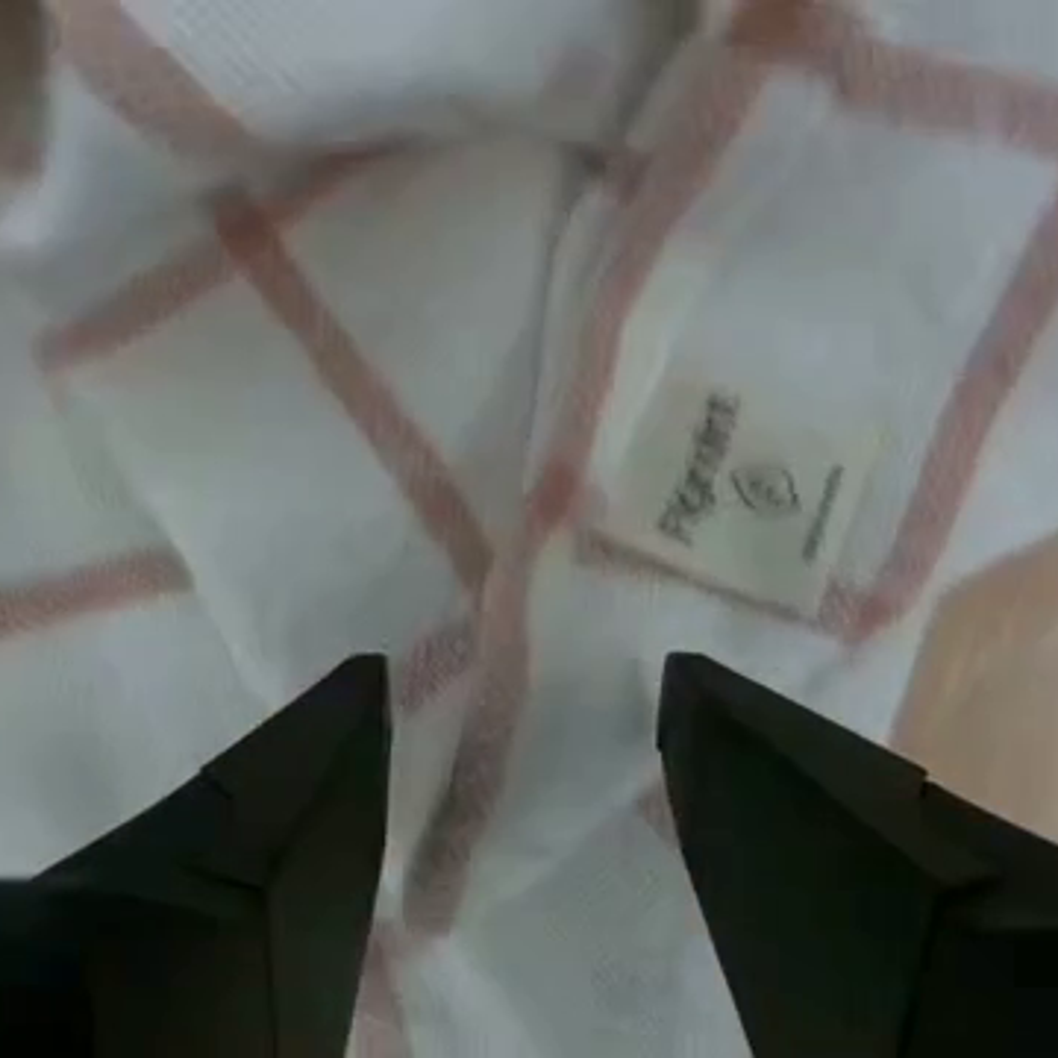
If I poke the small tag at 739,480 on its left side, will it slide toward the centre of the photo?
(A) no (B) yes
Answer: (A) no
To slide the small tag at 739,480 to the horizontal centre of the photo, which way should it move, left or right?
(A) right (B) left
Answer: (B) left
